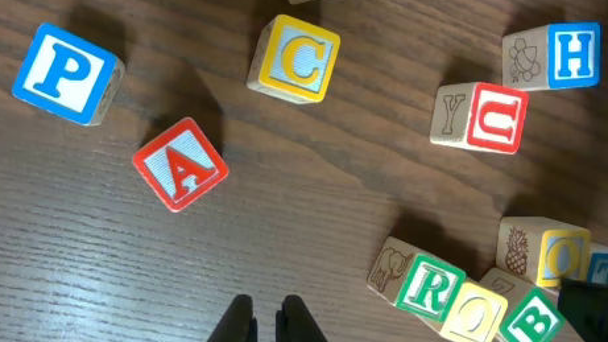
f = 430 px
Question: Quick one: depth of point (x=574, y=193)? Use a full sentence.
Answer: From where the picture was taken, point (x=574, y=193) is about 26.8 cm away.

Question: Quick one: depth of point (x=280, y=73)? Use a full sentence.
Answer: From where the picture was taken, point (x=280, y=73) is about 17.7 cm away.

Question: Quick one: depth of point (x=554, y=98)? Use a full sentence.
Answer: From where the picture was taken, point (x=554, y=98) is about 25.6 cm away.

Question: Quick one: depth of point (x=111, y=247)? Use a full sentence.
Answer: From where the picture was taken, point (x=111, y=247) is about 19.3 cm away.

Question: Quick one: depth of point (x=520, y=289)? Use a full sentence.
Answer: From where the picture was taken, point (x=520, y=289) is about 23.3 cm away.

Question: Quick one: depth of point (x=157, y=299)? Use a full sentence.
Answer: From where the picture was taken, point (x=157, y=299) is about 20.2 cm away.

